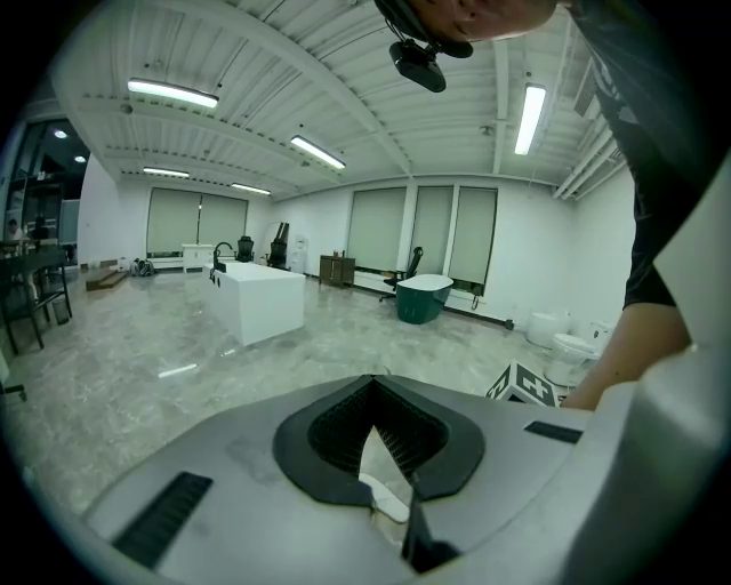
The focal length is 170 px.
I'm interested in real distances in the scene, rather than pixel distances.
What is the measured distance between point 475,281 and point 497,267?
48.8 centimetres

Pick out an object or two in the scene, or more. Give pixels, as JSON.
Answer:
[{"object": "slipper", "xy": [388, 497]}]

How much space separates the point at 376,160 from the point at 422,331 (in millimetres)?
3392

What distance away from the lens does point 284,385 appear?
0.953 metres

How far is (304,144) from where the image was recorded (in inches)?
83.34

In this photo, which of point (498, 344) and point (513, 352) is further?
point (498, 344)

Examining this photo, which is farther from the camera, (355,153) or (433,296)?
(355,153)

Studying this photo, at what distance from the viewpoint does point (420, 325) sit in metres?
2.374

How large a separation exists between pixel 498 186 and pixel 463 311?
2.515 m

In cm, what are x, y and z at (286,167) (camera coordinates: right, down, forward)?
(-205.1, -306.1, 344.5)

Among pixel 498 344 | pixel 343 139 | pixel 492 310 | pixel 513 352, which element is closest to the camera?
pixel 513 352

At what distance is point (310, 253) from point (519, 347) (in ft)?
17.756

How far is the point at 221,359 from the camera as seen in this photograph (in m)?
1.014

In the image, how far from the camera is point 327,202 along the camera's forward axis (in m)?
4.576

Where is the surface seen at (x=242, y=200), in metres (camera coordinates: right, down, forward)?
(-4.565, -3.303, 4.954)

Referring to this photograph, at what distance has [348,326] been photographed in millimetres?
2035

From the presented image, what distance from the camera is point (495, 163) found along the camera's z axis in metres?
2.034

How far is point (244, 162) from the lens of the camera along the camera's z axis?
9.854ft
